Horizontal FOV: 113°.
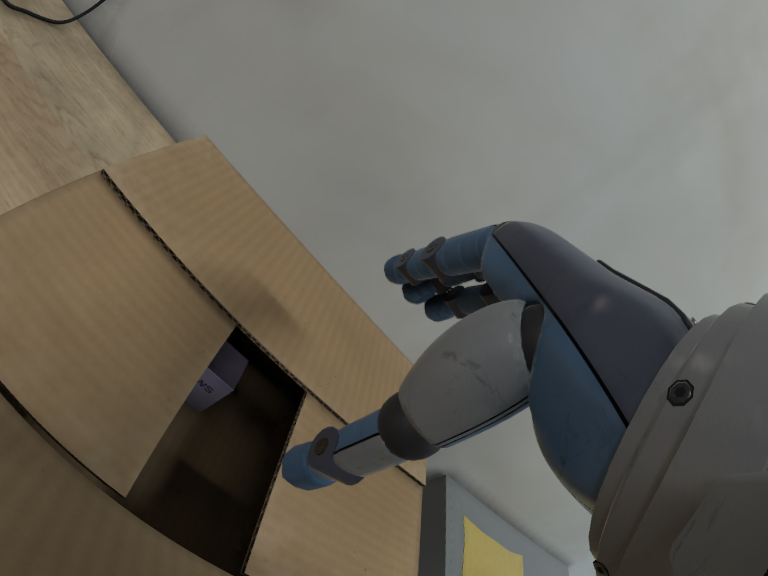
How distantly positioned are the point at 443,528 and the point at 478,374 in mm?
698

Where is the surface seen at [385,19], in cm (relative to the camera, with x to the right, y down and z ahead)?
(0.2, -30.7, 37.2)

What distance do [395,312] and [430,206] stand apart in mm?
164

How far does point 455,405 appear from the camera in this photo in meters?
0.080

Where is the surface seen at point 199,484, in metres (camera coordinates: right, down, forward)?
(-0.144, 0.153, 0.254)

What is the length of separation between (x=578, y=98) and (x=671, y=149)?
155 millimetres

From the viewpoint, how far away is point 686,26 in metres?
0.311

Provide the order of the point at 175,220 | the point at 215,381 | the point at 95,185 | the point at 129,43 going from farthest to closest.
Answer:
the point at 129,43 → the point at 215,381 → the point at 175,220 → the point at 95,185

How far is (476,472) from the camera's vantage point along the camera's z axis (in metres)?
0.727

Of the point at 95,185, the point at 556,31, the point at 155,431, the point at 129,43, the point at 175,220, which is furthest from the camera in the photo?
the point at 129,43

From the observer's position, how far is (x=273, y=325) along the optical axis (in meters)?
0.232

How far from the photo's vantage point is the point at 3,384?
0.089 m

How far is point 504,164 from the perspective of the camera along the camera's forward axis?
17.38 inches

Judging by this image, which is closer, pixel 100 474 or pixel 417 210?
pixel 100 474

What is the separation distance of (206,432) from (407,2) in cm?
48.4

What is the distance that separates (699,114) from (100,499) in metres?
0.661

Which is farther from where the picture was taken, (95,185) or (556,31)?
(556,31)

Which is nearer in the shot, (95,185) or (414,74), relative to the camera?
(95,185)

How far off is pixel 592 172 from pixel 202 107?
0.512 m

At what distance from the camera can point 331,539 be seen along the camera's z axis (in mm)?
175

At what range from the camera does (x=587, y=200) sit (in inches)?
17.65

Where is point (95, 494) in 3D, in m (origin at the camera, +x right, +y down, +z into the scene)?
(-0.099, 0.071, 0.095)

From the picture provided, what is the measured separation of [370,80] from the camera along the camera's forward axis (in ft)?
1.345
